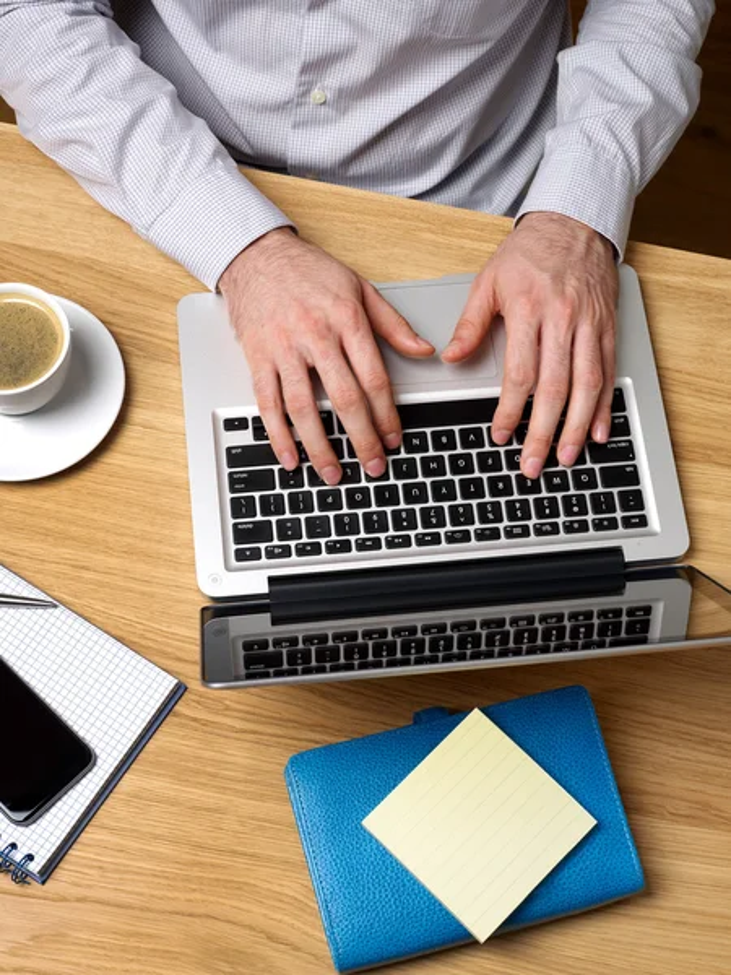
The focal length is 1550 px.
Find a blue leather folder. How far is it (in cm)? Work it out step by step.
Position in the image: (389, 889)
Edge pixels: (307, 863), (616, 788)
Apparent size = √((616 − 307)² + (863 − 788)²) = 318 px
True size ≈ 20.4 cm
Depth = focal length × true size / apparent size = 1550 × 20.4 / 318 = 99.4 cm
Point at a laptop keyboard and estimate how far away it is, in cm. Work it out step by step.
Position in the image: (426, 489)
Edge pixels: (228, 499), (637, 480)
Apparent size = √((637 − 228)² + (499 − 480)²) = 409 px
True size ≈ 27.6 cm
Depth = focal length × true size / apparent size = 1550 × 27.6 / 409 = 104.6 cm
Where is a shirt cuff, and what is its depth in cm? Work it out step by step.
Position in the image: (213, 223)
Edge pixels: (160, 249), (263, 195)
Apparent size = √((263 − 160)² + (249 − 195)²) = 116 px
True size ≈ 8.3 cm
Depth = focal length × true size / apparent size = 1550 × 8.3 / 116 = 110.9 cm
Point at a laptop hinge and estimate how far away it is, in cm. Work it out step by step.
Position in the image: (445, 585)
Edge pixels: (270, 602), (624, 569)
Apparent size = √((624 − 270)² + (602 − 569)²) = 356 px
True size ≈ 23.3 cm
Depth = focal length × true size / apparent size = 1550 × 23.3 / 356 = 101.4 cm
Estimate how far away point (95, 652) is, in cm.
102.6
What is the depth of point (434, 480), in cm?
105.1
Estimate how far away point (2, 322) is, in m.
1.023
